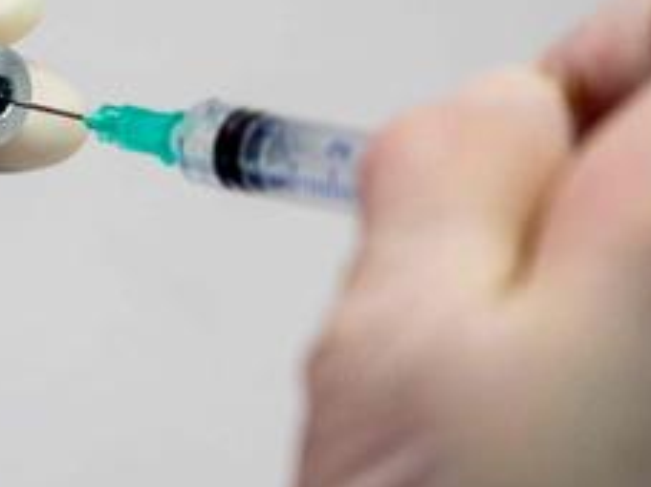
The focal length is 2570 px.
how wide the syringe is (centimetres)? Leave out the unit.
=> 1.2
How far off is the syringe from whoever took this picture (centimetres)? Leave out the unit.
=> 38.1
